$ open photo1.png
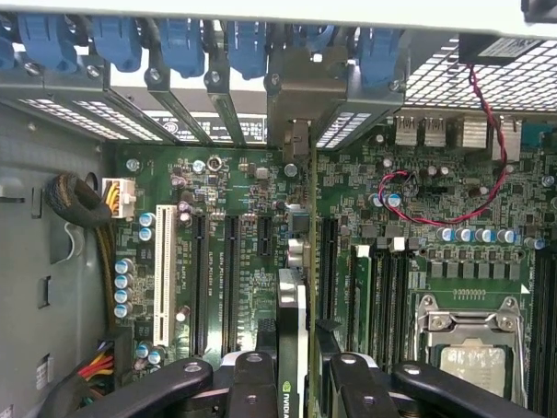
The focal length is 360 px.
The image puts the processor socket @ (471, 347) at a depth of 231 mm.
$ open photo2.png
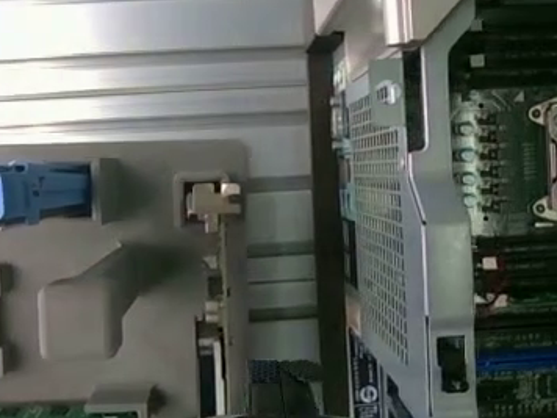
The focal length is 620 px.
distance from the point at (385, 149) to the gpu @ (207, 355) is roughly 130 mm
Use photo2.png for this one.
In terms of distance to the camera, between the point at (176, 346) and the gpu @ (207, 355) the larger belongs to the point at (176, 346).
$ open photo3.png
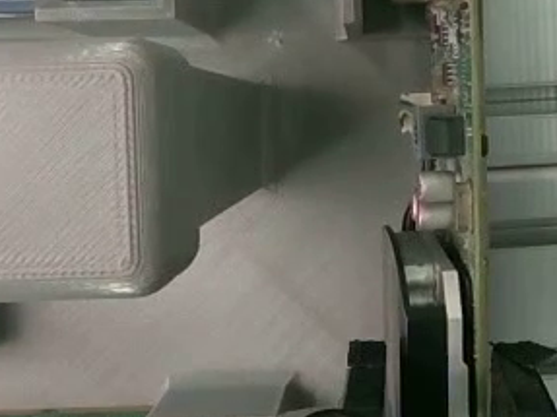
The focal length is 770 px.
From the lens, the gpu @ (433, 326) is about 145 mm away.
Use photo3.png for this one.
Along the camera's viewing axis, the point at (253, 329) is 233 mm out.
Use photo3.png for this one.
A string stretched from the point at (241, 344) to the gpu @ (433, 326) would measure 98 mm.
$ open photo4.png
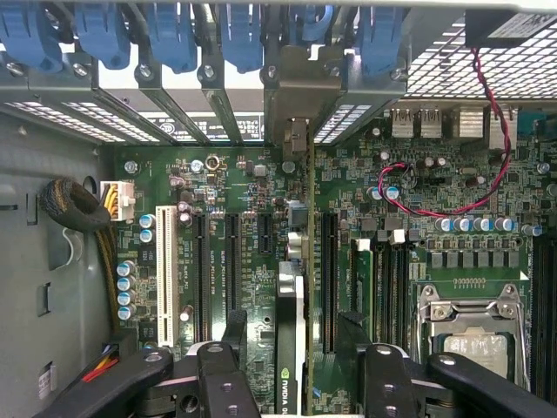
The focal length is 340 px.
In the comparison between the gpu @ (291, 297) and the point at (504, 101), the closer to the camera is the gpu @ (291, 297).
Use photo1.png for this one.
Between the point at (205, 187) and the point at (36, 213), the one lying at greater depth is the point at (205, 187).
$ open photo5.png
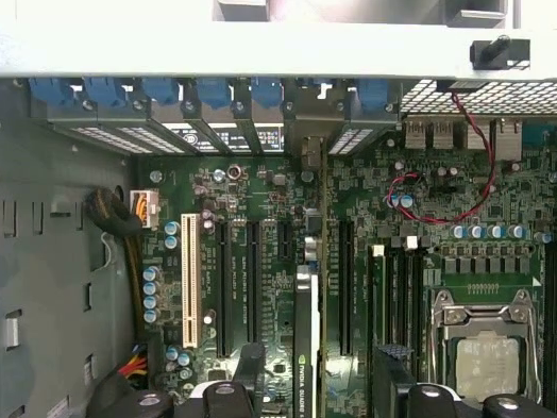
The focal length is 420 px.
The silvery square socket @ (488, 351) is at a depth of 270 mm.
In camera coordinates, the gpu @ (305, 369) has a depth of 203 mm.
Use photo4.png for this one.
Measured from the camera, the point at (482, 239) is 226 mm away.
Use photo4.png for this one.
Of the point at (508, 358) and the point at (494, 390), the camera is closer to the point at (494, 390).
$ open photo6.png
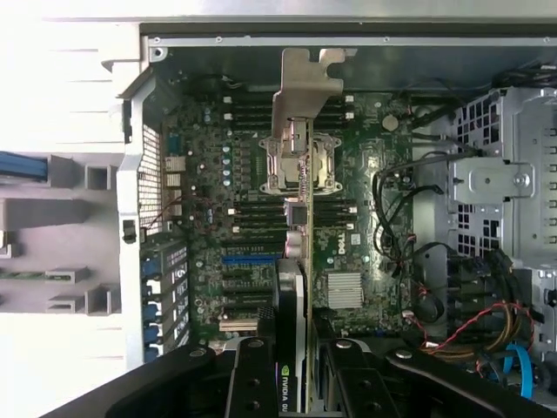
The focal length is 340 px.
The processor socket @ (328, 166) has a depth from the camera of 426 mm.
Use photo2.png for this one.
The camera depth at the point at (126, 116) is 369 mm.
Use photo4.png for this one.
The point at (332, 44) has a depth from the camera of 108 mm.
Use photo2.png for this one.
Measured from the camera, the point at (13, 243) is 361 mm away.
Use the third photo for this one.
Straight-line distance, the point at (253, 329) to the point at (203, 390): 22 mm.
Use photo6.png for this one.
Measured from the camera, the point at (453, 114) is 443 mm away.
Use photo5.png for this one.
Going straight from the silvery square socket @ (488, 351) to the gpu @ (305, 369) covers 146 mm.
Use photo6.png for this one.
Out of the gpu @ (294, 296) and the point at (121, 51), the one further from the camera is the point at (121, 51).
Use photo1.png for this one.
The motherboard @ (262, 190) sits 233 mm from the camera.
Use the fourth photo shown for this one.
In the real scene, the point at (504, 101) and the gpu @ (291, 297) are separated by 160 mm, point to point.
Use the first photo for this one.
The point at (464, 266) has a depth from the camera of 234 mm.
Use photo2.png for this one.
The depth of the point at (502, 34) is 358 mm.
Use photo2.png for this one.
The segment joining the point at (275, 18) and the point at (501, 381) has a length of 257 mm.
